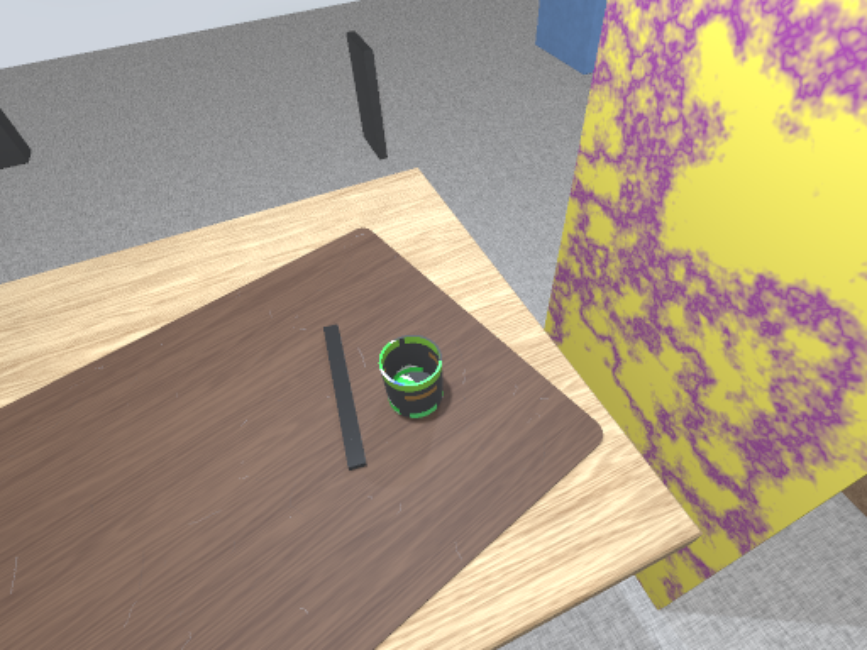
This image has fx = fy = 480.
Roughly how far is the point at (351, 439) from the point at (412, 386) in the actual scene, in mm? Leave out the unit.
76
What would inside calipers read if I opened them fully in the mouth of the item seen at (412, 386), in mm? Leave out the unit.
50
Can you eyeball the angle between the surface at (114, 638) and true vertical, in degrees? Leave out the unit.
90
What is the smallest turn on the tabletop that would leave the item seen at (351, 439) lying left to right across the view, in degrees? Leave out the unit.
74
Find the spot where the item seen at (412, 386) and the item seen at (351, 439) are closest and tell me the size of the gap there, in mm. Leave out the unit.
31
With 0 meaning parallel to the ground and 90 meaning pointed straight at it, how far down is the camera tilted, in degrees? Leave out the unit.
49
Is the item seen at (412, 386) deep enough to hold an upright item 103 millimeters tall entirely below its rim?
no
